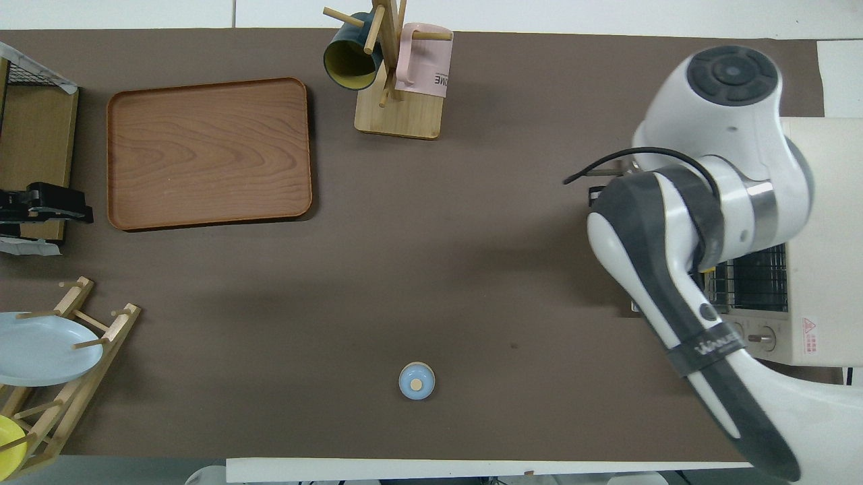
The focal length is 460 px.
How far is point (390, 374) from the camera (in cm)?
83.4
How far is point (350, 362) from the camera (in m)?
0.84
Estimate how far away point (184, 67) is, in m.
0.88
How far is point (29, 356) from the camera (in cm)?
71.5
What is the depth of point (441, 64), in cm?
69.1
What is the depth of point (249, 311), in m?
0.84
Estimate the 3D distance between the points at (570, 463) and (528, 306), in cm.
28.5
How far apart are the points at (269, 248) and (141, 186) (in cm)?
26.4
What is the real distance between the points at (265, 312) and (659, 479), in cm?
80.6
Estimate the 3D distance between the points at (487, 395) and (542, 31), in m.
0.69
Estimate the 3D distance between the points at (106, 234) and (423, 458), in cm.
70.6
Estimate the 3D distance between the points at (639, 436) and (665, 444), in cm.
4.9
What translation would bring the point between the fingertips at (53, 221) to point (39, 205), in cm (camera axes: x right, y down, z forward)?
6.6, -1.1, -9.9
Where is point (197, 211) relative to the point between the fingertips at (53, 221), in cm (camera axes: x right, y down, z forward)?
4.2, -3.0, 27.0
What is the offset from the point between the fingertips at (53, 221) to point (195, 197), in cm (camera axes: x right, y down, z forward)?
3.8, -5.7, 27.2
